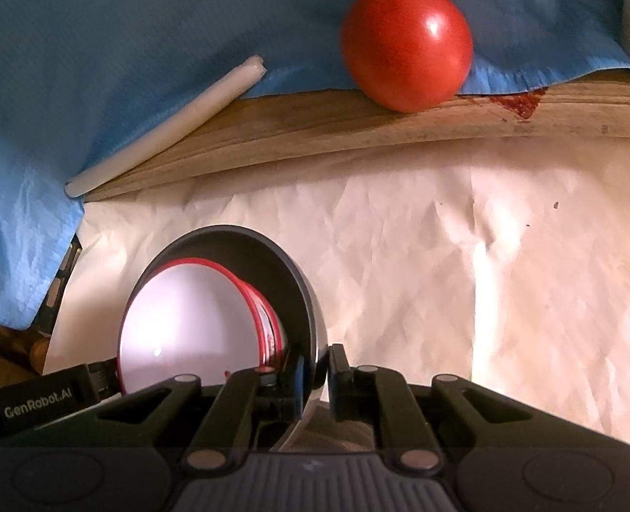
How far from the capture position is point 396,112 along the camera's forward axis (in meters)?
0.19

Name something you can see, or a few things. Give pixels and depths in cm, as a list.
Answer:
- red-rimmed bowls (191,328): 15.2 cm
- steel bowl (270,259): 14.7 cm
- wooden board (358,122): 20.2 cm
- red tomato (407,46): 14.3 cm

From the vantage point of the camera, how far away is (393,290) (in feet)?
0.73

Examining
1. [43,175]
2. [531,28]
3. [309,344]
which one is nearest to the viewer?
[309,344]

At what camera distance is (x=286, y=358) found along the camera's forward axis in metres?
0.13

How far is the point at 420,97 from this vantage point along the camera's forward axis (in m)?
0.17

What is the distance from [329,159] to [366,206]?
49 mm

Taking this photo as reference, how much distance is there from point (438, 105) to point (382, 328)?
0.14 meters

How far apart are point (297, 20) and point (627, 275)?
26.1 centimetres

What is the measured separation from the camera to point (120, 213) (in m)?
0.34

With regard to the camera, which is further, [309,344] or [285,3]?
[285,3]

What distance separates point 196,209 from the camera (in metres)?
0.32

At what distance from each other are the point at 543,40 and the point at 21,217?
1.500ft

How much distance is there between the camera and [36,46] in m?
0.18

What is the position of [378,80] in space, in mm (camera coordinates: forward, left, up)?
(165, -31, 88)

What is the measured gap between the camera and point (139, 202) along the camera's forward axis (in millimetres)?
340

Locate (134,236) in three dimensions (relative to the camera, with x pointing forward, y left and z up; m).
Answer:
(0.356, 0.193, 0.022)

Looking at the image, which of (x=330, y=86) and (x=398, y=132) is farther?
(x=330, y=86)
